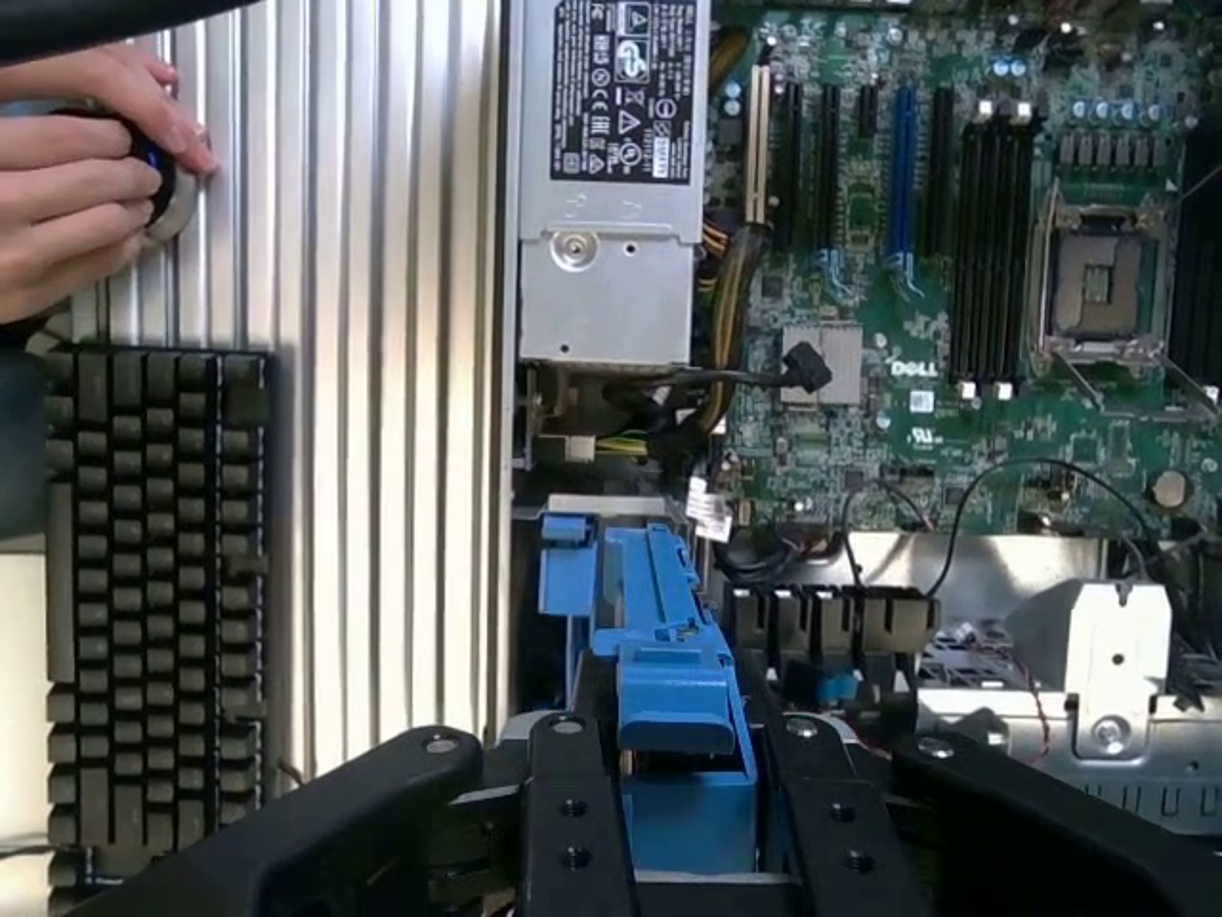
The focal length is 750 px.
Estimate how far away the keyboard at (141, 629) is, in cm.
42.4
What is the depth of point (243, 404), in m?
0.422
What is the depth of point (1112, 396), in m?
0.429
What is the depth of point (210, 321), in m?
0.443
